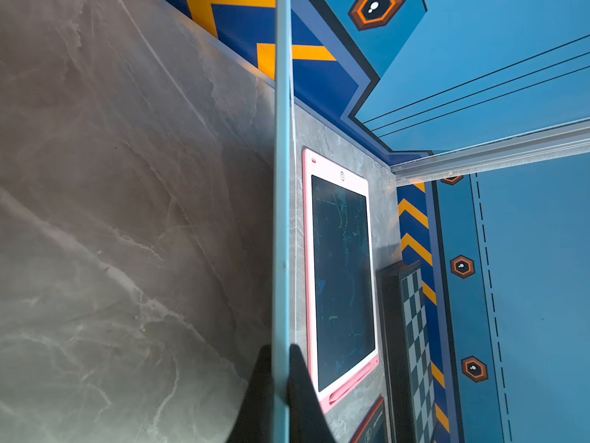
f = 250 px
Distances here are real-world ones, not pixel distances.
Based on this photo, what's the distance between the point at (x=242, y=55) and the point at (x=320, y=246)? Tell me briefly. I'd say 221 mm.
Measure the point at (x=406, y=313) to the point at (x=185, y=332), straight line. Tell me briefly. roughly 386 mm
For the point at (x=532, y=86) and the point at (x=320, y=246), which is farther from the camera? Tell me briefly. That's the point at (x=532, y=86).
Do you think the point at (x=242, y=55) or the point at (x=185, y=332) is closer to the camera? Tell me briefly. the point at (x=185, y=332)
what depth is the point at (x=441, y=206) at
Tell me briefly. I'd estimate 603 mm.
